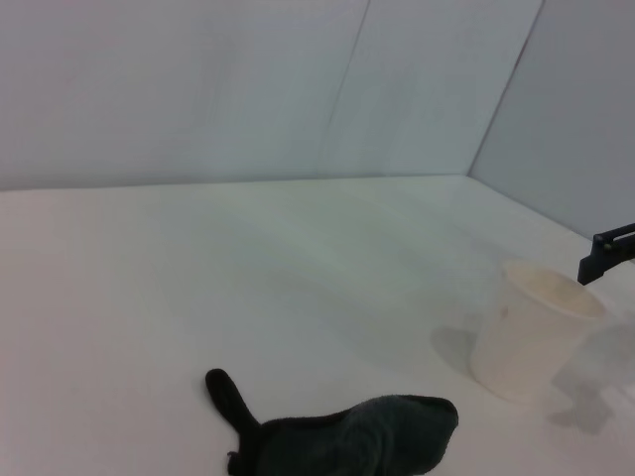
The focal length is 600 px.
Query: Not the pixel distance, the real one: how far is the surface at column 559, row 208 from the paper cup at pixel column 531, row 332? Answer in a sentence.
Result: The segment joining the surface at column 559, row 208 and the paper cup at pixel column 531, row 332 has a length of 56.9 cm.
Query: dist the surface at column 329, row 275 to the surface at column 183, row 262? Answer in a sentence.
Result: A string stretched from the surface at column 329, row 275 to the surface at column 183, row 262 would measure 12.6 cm.
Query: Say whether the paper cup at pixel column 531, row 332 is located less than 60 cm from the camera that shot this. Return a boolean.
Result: true
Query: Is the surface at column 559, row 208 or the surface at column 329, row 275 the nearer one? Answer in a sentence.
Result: Measured from the camera, the closer of the surface at column 559, row 208 and the surface at column 329, row 275 is the surface at column 329, row 275.
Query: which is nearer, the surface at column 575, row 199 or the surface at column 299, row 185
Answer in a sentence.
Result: Comparing the surface at column 575, row 199 and the surface at column 299, row 185, the smaller distance from the camera belongs to the surface at column 299, row 185.
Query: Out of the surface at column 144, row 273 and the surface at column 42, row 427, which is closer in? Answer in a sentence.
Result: For the surface at column 144, row 273 versus the surface at column 42, row 427, closer to the camera is the surface at column 42, row 427.
